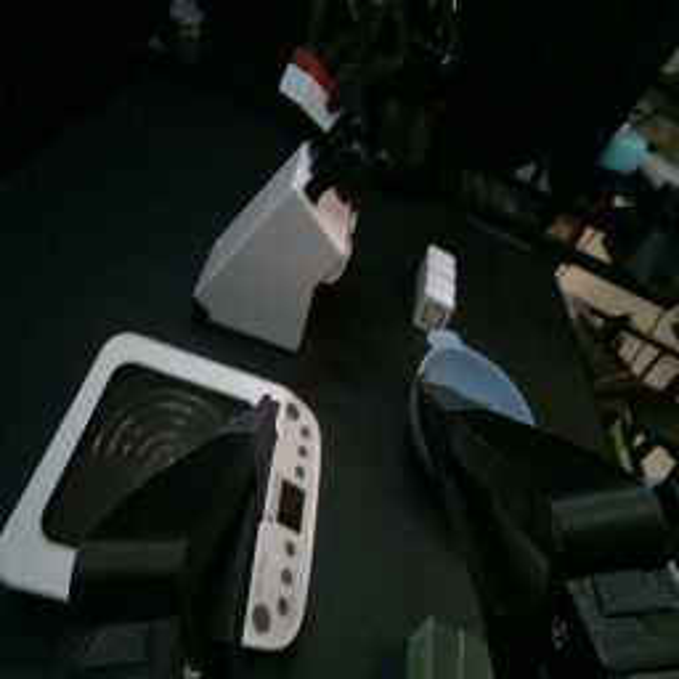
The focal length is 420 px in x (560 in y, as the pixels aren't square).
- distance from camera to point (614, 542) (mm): 72
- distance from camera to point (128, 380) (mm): 320
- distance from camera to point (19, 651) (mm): 239
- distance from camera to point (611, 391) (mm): 926
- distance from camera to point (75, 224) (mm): 445
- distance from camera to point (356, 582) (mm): 324
